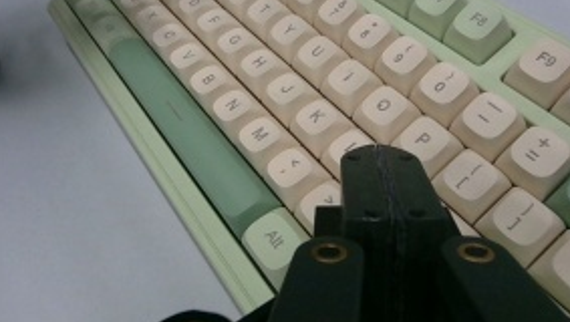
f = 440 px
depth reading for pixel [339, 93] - 156 mm
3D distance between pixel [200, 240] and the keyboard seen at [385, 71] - 87 mm
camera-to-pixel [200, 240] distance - 152 mm
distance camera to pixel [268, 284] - 136 mm
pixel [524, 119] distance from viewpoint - 132 mm
